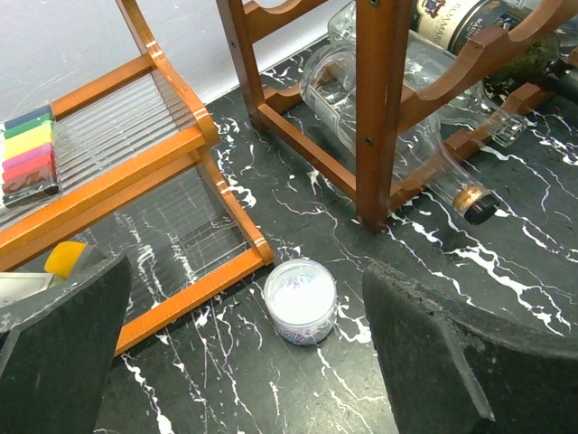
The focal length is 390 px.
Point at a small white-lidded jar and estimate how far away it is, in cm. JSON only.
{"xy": [300, 287], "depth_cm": 32.3}
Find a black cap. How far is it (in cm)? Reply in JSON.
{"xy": [480, 212], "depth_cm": 32.3}
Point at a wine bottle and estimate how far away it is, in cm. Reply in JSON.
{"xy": [470, 110], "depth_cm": 40.3}
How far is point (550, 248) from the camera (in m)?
0.347
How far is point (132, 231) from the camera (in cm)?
46.2
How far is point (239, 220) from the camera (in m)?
0.387
